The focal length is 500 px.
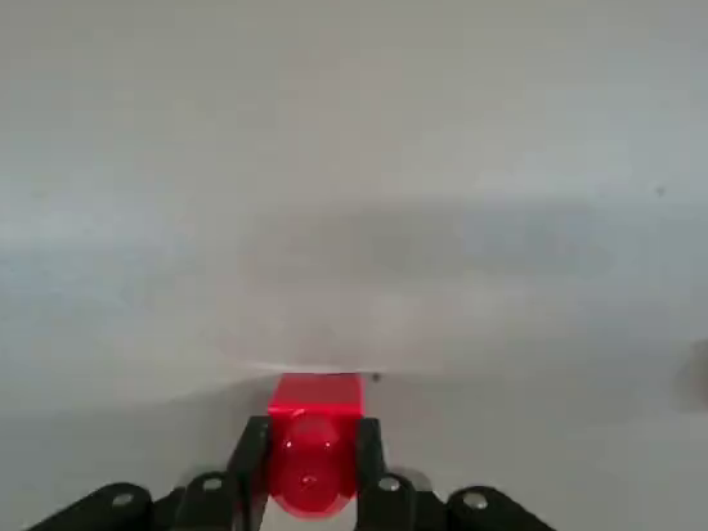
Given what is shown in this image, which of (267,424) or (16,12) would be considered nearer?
(267,424)

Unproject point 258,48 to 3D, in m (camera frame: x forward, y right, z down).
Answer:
(0.186, -0.036, -0.080)

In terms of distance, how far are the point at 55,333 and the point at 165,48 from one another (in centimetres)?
11.4

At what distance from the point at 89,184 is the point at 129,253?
1.14 inches

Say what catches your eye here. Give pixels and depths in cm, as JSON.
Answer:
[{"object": "red block", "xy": [310, 455], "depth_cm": 14.0}]

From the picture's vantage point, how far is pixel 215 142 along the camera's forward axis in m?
0.186

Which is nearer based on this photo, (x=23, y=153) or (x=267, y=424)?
(x=267, y=424)

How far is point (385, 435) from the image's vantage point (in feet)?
0.650

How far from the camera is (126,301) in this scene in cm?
18.5

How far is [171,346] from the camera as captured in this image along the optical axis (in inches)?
7.39

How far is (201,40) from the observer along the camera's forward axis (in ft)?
0.603

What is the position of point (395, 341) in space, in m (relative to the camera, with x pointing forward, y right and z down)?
(0.197, 0.016, 0.030)

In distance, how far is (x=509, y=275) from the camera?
0.200m

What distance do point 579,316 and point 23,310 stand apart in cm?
21.6

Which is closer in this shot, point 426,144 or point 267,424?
point 267,424

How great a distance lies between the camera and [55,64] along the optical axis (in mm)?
179

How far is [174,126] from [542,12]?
5.81 inches

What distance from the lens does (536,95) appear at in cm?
19.8
